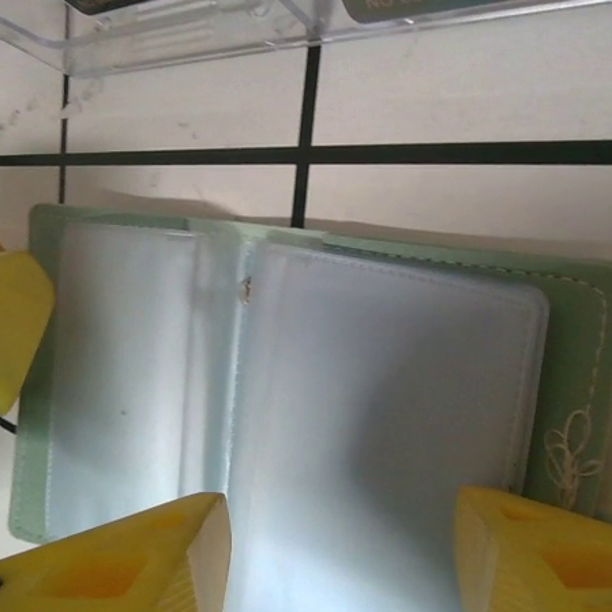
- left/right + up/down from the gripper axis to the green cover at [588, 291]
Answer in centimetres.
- The gripper should go 4.1 cm right and 3.7 cm up.
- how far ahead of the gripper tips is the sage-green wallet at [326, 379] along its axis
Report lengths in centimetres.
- 2.7 cm.
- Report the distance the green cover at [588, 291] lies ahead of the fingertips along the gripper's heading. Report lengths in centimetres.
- 1.3 cm more.
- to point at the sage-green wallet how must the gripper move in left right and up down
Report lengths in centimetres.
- Correction is 0.2 cm left and 1.2 cm up.
